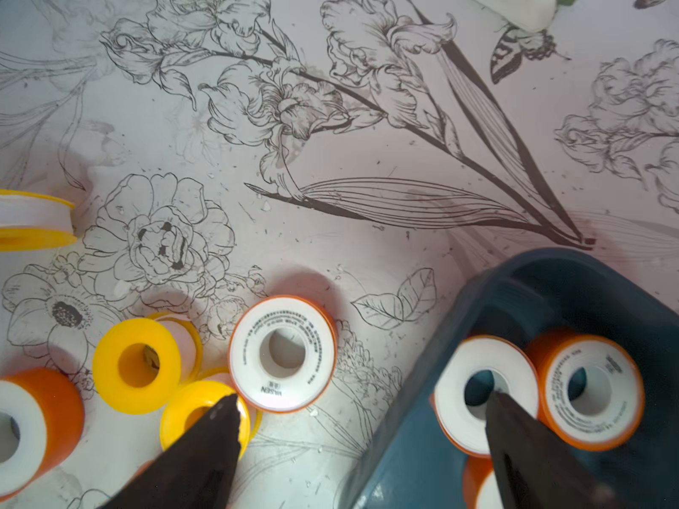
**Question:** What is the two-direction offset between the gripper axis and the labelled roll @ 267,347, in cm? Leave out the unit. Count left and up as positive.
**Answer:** [7.0, -6.1]

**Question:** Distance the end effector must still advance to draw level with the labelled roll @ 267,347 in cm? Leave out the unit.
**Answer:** 9.1

